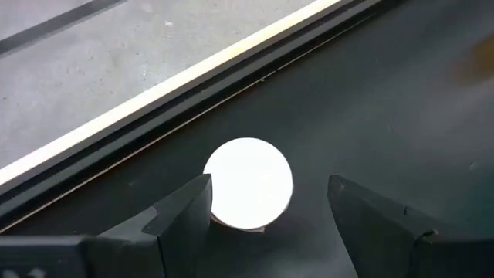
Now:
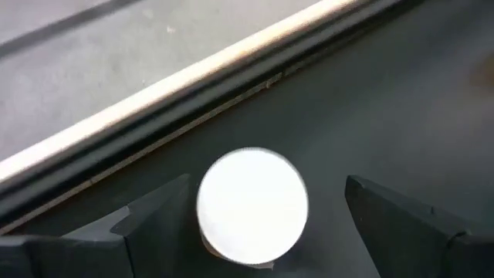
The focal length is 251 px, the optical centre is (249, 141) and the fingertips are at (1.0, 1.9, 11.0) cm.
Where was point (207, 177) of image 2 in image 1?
[207, 164]
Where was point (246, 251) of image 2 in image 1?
[241, 218]
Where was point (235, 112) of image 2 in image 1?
[232, 105]
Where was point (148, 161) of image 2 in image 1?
[155, 151]
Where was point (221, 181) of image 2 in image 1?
[221, 165]
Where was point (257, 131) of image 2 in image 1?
[253, 122]
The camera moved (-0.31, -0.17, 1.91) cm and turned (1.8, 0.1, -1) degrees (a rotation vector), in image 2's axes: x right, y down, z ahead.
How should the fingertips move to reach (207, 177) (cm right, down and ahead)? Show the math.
In image 1: (207, 164)
Lens distortion: small
With the camera's turn undone = (207, 164) rotated by (-1.8, -0.1, 1) degrees = (206, 171)
Parallax in y = 171 - 177 = -6 px, too small to triangulate
Estimated depth ≈ 10.2 cm
Right of the camera = (x - centre x) · depth / focal length = (207 - 249) · 10.2 / 251 = -1.7 cm
Down from the camera = (y - centre y) · depth / focal length = (177 - 141) · 10.2 / 251 = 1.5 cm
Offset = (right, down, depth) - fingertips = (-1.7, 1.5, 10.2) - (1.0, 1.9, 11.0) = (-2.7, -0.4, -0.8) cm
Would closing now pinch that exact spot? maybe
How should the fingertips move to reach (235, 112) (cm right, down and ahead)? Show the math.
In image 1: (232, 105)
Lens distortion: small
With the camera's turn undone = (232, 105) rotated by (-1.8, -0.1, 1) degrees = (232, 113)
Parallax in x = 232 - 235 = -3 px, too small to triangulate
Estimated depth ≈ 18.6 cm
Right of the camera = (x - centre x) · depth / focal length = (235 - 249) · 18.6 / 251 = -1.0 cm
Down from the camera = (y - centre y) · depth / focal length = (112 - 141) · 18.6 / 251 = -2.1 cm
Offset = (right, down, depth) - fingertips = (-1.0, -2.1, 18.6) - (1.0, 1.9, 11.0) = (-2.0, -4.0, 7.6) cm
Would closing now pinch that exact spot? no
